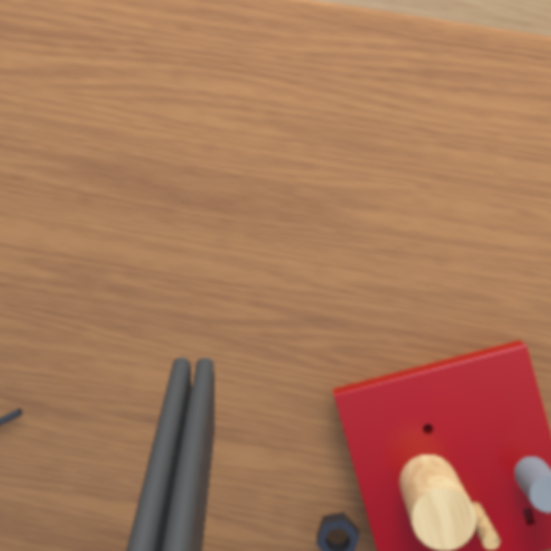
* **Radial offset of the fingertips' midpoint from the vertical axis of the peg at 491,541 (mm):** 162
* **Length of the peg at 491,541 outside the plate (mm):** 34
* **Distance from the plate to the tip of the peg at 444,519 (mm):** 43
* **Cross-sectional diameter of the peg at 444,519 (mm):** 28
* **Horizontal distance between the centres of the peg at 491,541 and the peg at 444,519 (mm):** 26
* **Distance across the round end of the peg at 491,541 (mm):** 7
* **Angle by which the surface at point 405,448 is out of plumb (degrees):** 89
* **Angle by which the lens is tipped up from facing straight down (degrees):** 7
